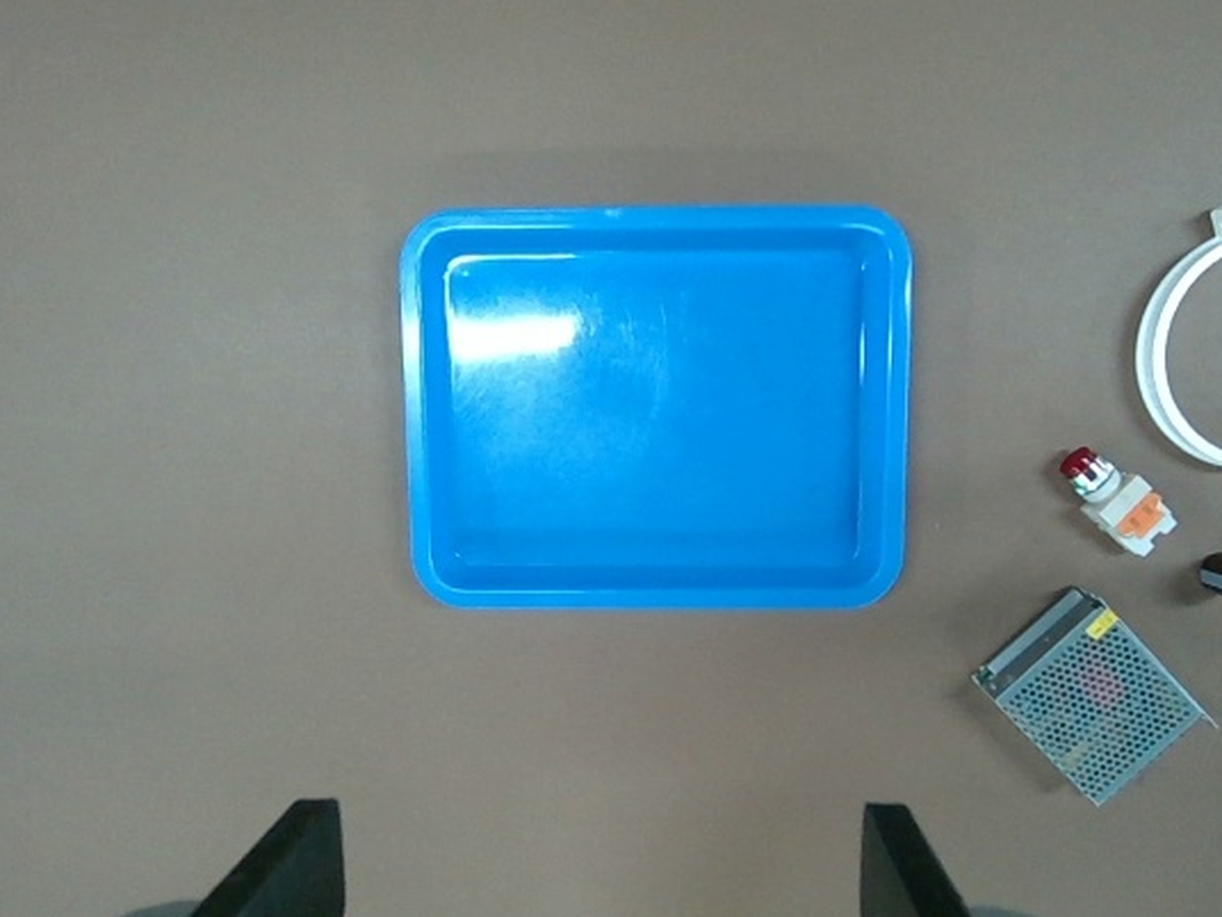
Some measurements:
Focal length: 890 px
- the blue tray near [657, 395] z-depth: 0.61 meters
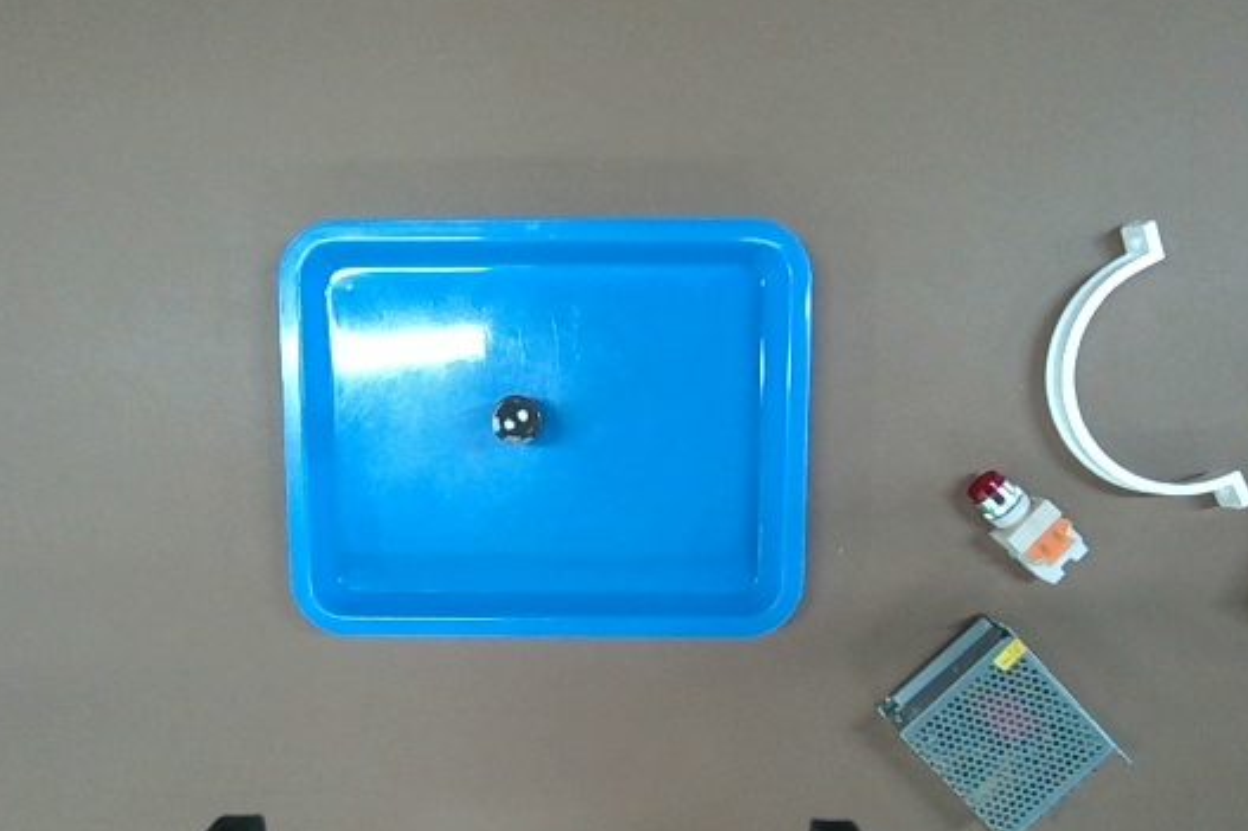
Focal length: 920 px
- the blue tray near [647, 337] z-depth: 0.60 meters
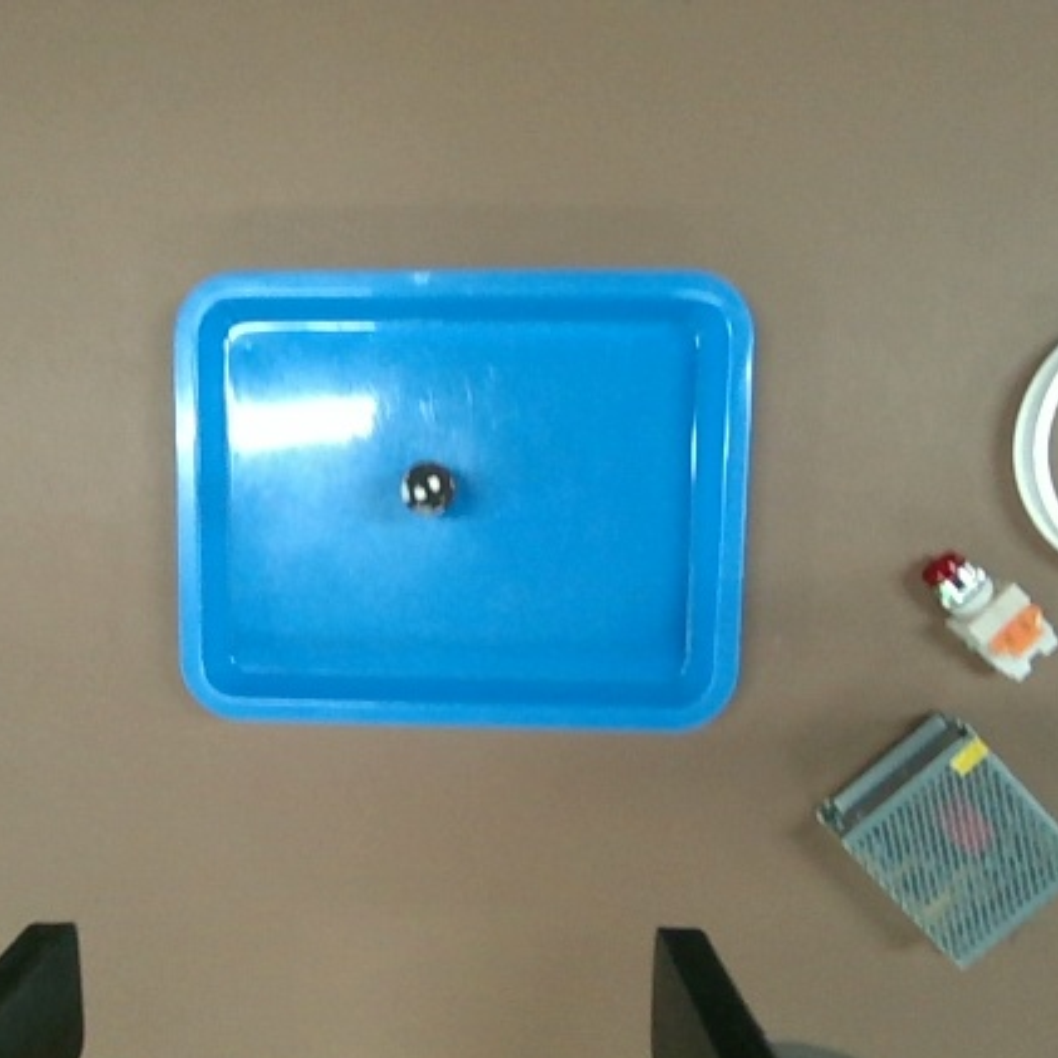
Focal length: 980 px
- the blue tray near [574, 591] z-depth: 0.60 meters
